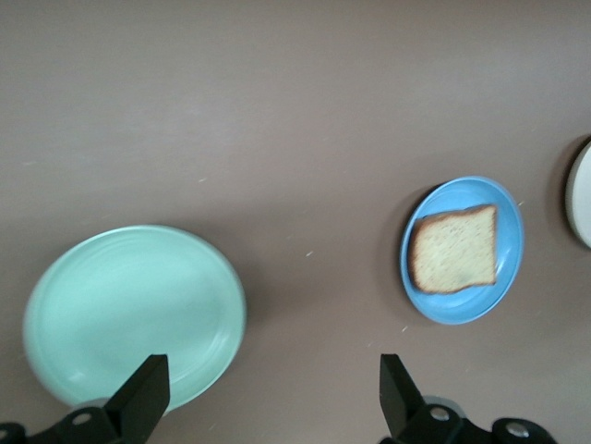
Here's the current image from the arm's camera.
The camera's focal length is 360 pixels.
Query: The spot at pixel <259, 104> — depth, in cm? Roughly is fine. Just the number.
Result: 39
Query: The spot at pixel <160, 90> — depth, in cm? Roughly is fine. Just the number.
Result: 36
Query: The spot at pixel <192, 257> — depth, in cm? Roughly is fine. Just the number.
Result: 37
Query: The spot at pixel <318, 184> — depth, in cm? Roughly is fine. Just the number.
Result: 42
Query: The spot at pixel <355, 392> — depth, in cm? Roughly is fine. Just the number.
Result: 48
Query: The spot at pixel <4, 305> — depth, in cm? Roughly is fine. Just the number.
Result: 34
